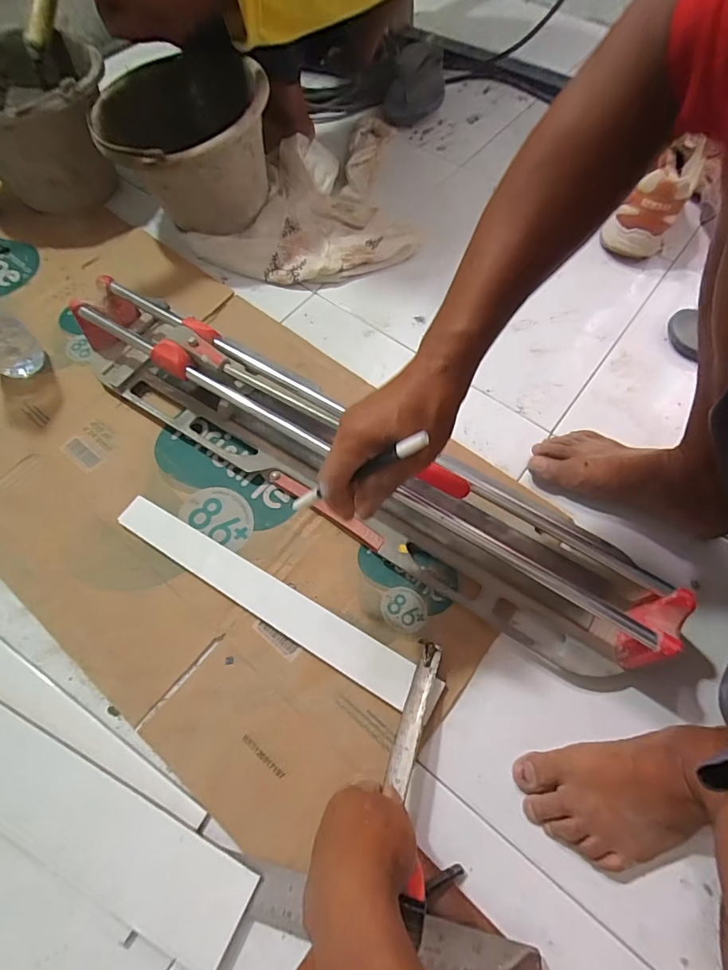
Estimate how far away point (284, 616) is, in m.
0.476
